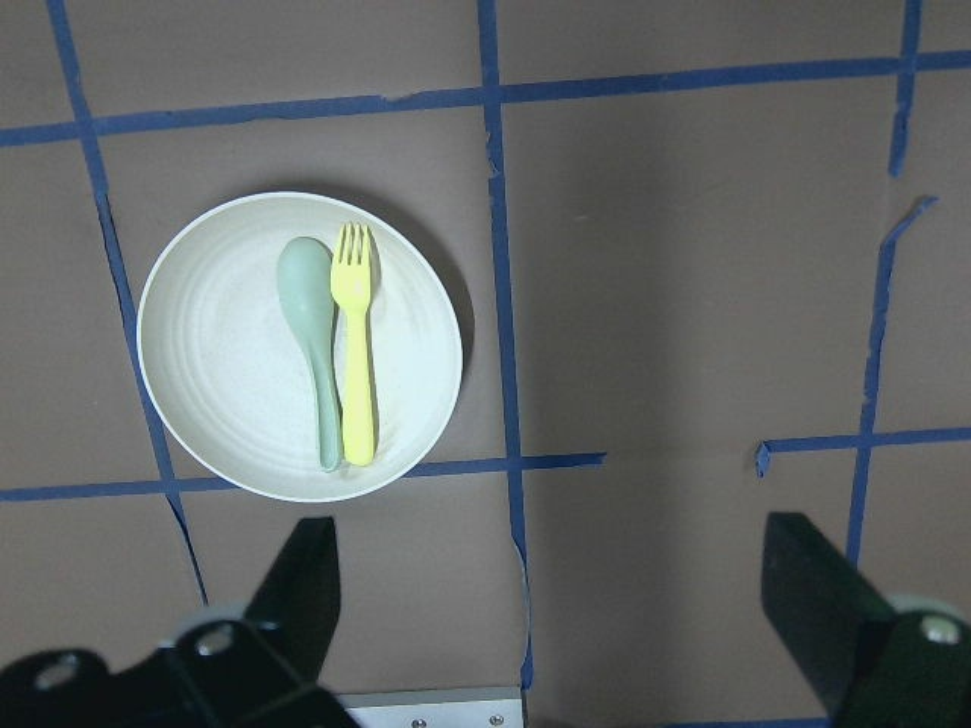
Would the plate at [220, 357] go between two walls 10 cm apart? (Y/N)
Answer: N.
